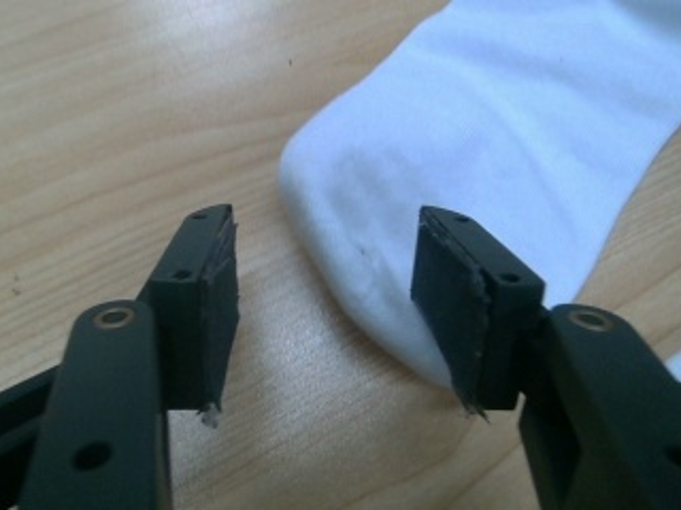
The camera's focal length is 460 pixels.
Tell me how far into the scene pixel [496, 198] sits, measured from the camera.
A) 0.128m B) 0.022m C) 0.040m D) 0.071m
A)
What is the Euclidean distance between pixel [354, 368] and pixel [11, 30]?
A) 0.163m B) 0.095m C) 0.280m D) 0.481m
A)
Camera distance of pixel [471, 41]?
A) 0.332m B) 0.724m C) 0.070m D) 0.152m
D)
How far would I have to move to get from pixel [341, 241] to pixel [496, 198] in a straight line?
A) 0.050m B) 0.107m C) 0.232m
A)
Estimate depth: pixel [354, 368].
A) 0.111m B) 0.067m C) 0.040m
A)
